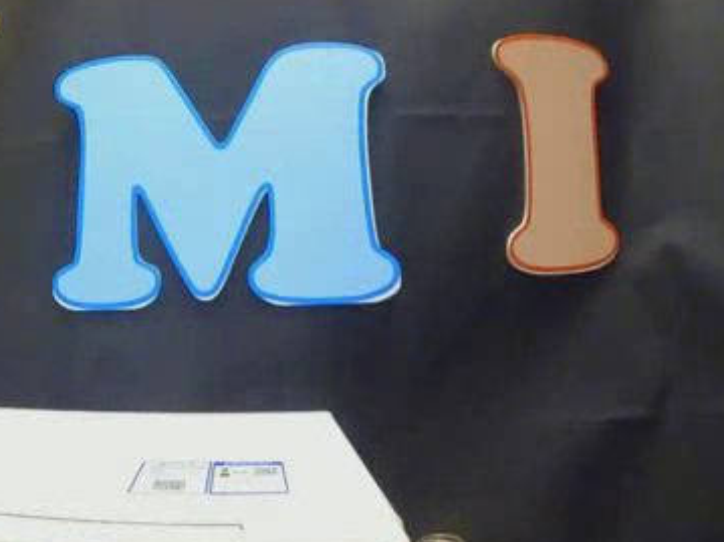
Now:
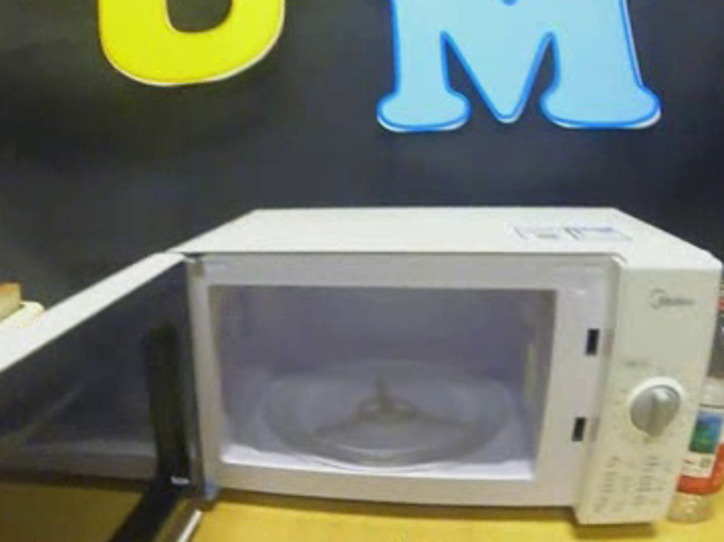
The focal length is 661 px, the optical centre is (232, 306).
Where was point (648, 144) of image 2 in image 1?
[390, 314]
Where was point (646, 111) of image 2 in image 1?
[383, 281]
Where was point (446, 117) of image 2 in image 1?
[132, 295]
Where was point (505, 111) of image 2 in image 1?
[203, 287]
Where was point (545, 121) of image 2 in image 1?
[253, 298]
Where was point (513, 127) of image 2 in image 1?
[213, 306]
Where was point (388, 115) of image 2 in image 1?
[64, 291]
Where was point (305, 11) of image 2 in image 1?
out of view
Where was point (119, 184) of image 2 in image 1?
out of view
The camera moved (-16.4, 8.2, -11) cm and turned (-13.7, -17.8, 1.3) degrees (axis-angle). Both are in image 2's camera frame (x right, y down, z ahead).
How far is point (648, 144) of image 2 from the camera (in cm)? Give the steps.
In image 1: (390, 314)
Lens distortion: too large to triangulate
Estimated depth ≈ 66.2 cm
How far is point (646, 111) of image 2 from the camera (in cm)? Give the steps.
In image 1: (383, 281)
Lens distortion: too large to triangulate
Estimated depth ≈ 65.2 cm
